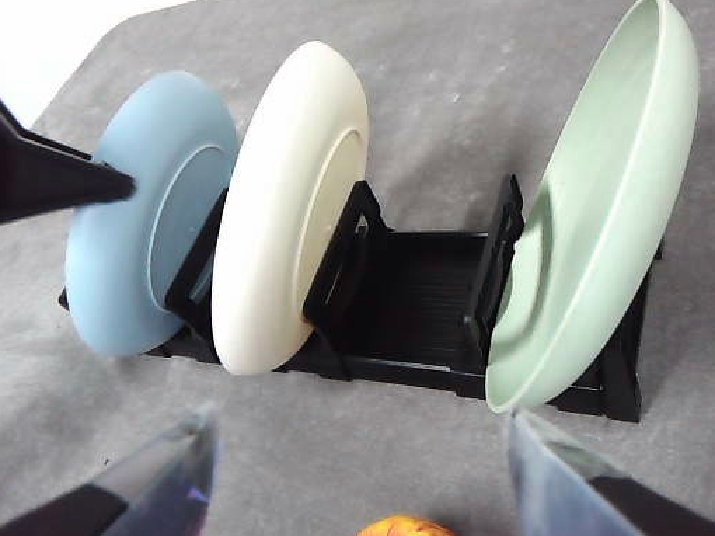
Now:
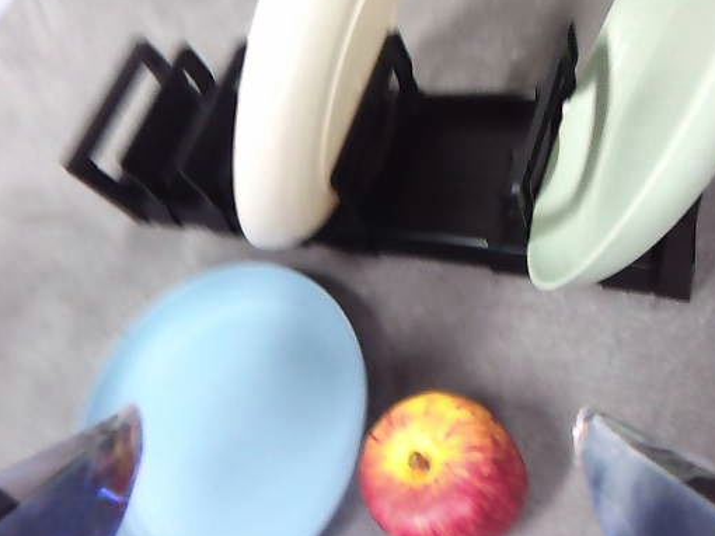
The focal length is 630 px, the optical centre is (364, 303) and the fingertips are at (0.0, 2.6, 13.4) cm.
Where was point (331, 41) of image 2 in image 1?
[299, 195]
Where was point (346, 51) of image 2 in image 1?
[313, 202]
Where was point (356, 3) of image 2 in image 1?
[322, 163]
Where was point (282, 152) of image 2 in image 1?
[254, 289]
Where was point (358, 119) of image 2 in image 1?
[328, 258]
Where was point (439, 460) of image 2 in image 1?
out of view
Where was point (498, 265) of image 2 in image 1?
[461, 388]
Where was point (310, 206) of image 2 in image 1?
[283, 336]
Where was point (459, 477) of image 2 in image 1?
out of view
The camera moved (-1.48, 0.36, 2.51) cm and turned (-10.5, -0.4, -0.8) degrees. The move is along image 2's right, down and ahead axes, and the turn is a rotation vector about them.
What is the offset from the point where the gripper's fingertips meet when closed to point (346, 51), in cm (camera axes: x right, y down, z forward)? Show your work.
Match in image 1: (313, 202)
Lens distortion: small
Without the rotation = (313, 202) rotated by (10.5, 0.4, 0.8) degrees = (317, 78)
Shift in x = 317 - 346 = -29 px
Pixels from centre = 317 - 364 = -47 px
Depth = (focal length * move right - pixels from centre * move ahead) / shift = (630 * (-1.48) - (-47) * 2.51) / (-29) = (-932.4 - (-117.97)) / (-29) = -814.43 / (-29) = 28.1 cm
Right of the camera = (x - centre x) * depth / focal length = (346 - 364) * 28.1 / 630 = -0.8 cm
Down from the camera = (y - centre y) * depth / focal length = (51 - 303) * 28.1 / 630 = -11.2 cm
Offset = (right, down, depth) - fingertips = (-0.8, -11.2, 28.1) - (0.0, 2.6, 13.4) = (-0.8, -13.8, 14.7) cm
Would closing now pinch that exact spot? no
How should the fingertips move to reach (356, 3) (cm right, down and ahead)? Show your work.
Match in image 1: (322, 163)
Lens distortion: small
Without the rotation = (322, 163) rotated by (10.5, 0.4, 0.8) degrees = (327, 35)
Shift in y = 35 - 3 = 32 px
Pixels from centre = 35 - 303 = -268 px
Depth = (focal length * move down - pixels from centre * move ahead) / shift = (630 * 0.36 - (-268) * 2.51) / 32 = (226.8 - (-672.68)) / 32 = 899.48 / 32 = 28.1 cm
Right of the camera = (x - centre x) * depth / focal length = (356 - 364) * 28.1 / 630 = -0.4 cm
Down from the camera = (y - centre y) * depth / focal length = (3 - 303) * 28.1 / 630 = -13.4 cm
Offset = (right, down, depth) - fingertips = (-0.4, -13.4, 28.1) - (0.0, 2.6, 13.4) = (-0.4, -16.0, 14.7) cm
Would closing now pinch that exact spot? no
